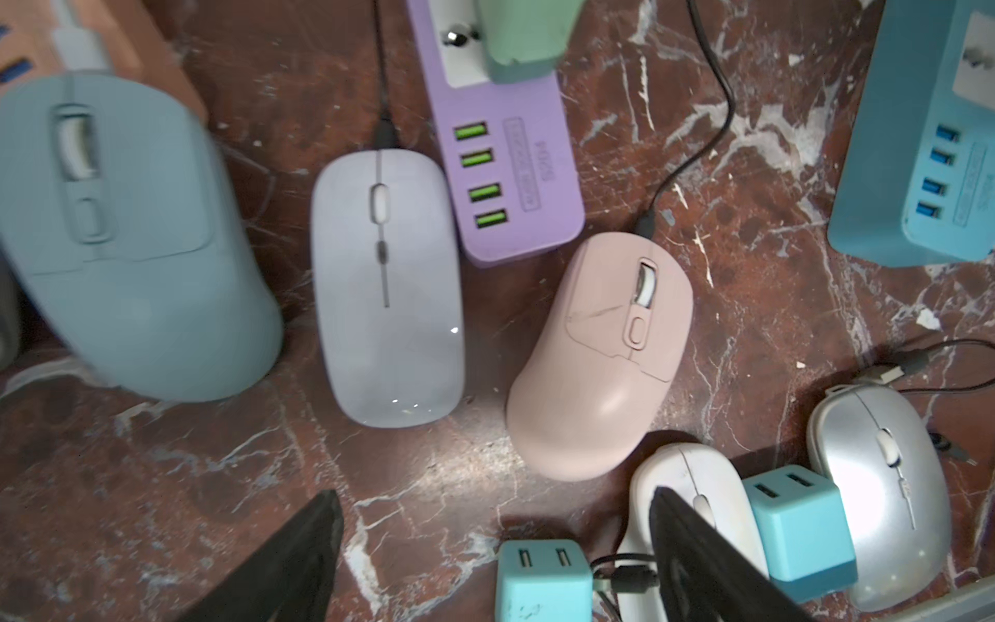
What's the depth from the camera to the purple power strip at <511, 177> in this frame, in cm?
roughly 13 centimeters
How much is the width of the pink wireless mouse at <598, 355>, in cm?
roughly 6 centimeters
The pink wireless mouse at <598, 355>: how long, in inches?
roughly 4 inches
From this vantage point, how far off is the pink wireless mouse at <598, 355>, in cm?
roughly 14 centimeters
